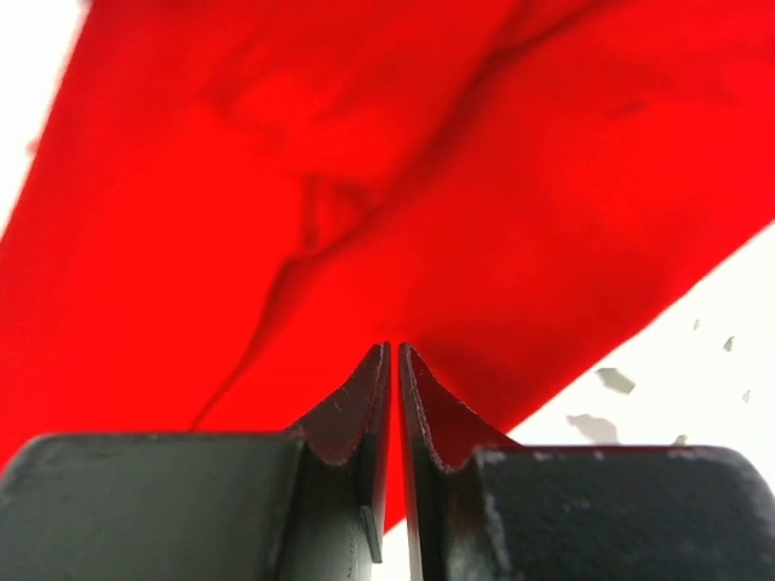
Prompt: How far is the red cloth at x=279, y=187 in front of your fingers, counting only the direction they point (millimeters)? Roughly is fine.
Response: 52mm

